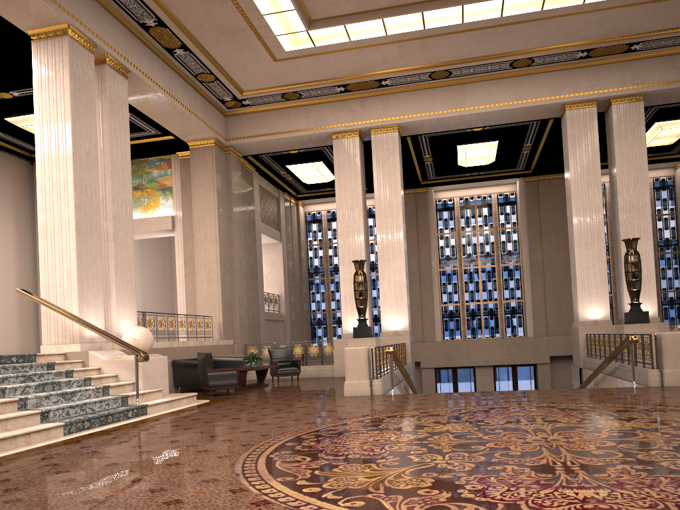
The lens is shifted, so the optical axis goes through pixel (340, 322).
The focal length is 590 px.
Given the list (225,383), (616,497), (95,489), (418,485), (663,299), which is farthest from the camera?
(663,299)

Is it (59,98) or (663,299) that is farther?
(663,299)

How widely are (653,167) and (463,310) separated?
26.5 ft

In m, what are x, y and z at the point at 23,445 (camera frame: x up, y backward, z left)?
(-1.29, -6.10, 3.30)

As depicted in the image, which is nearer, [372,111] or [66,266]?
[66,266]

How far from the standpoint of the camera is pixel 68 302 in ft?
31.4

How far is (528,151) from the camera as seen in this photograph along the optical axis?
18.2 metres

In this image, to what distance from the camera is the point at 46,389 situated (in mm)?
7754

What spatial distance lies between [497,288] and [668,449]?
17541 millimetres

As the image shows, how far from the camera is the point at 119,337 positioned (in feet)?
34.8

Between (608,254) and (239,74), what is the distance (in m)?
14.2

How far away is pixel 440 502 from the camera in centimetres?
331

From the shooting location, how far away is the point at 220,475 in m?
4.24

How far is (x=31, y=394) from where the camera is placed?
731cm

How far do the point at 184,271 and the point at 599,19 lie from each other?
11593mm

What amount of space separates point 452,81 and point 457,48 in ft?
4.64

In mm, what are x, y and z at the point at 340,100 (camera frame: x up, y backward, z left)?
(5727, -15124, -9)

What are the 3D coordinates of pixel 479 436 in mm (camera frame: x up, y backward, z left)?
(-1046, -5345, -1277)

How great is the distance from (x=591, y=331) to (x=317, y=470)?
36.6ft

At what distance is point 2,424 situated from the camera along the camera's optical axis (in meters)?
6.23

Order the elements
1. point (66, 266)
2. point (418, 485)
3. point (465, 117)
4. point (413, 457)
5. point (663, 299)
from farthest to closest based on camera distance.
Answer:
point (663, 299)
point (465, 117)
point (66, 266)
point (413, 457)
point (418, 485)

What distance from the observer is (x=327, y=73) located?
1397 centimetres

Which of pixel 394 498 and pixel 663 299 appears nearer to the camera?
pixel 394 498
